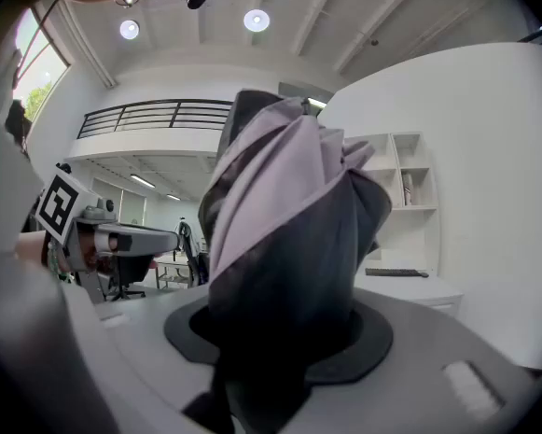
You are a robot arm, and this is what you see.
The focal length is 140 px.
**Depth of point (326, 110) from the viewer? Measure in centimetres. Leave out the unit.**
234

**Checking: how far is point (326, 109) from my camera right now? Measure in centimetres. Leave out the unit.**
231

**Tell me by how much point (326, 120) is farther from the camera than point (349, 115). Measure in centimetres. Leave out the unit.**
69

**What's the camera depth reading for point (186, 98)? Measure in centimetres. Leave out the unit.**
221

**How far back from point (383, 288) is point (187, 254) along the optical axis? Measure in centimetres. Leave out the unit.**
66

